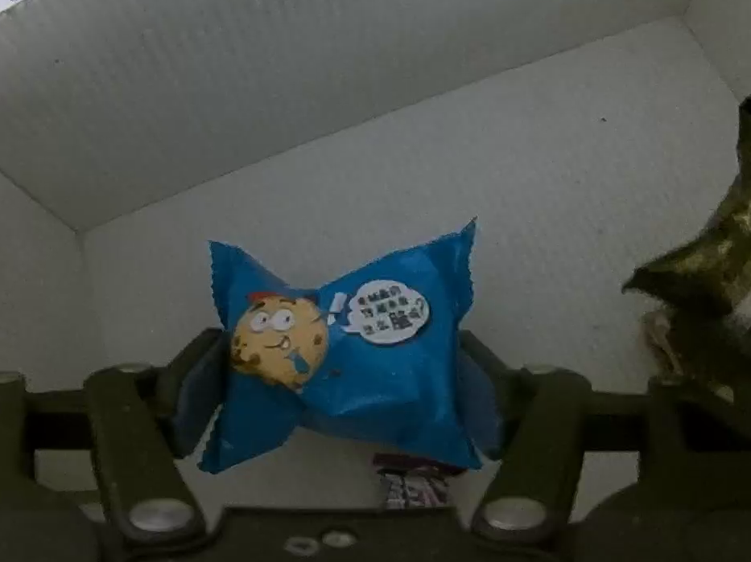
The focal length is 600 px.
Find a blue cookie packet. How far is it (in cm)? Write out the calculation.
Location: (355, 357)
Edges: (230, 349), (457, 345)
Size in the image = sqrt((457 - 230)**2 + (349 - 345)**2) = 227 px
True size ~ 5.4 cm
Depth = focal length * true size / size in the image = 600 * 5.4 / 227 = 14.3 cm
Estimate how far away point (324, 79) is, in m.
0.188
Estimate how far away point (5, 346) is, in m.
0.128
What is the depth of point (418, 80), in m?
0.206
